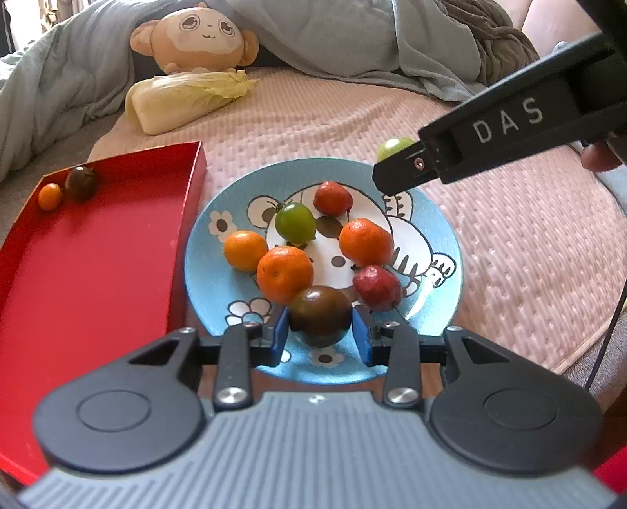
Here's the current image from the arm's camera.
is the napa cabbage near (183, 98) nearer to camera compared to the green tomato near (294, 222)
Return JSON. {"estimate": false}
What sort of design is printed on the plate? It has a white cartoon animal with striped markings, surrounded by white flowers.
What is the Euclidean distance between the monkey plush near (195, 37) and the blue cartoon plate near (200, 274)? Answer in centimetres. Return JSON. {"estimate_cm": 41.2}
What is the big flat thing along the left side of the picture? a red tray
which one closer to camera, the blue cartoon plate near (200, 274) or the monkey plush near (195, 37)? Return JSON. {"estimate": "blue cartoon plate"}
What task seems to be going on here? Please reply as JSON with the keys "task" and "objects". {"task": "picking up and moving small round produce between a plate and a tray", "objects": ["small tomato-like fruits", "blue plate", "red tray"]}
